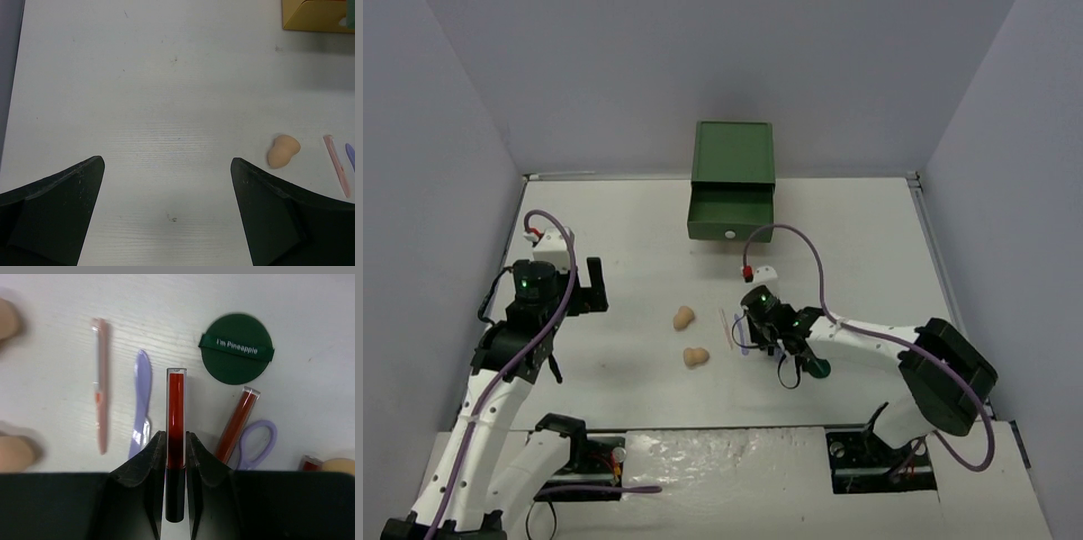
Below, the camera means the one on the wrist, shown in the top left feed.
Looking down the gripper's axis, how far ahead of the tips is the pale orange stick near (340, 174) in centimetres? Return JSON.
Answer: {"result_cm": 9.7}
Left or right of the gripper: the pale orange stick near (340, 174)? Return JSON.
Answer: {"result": "right"}
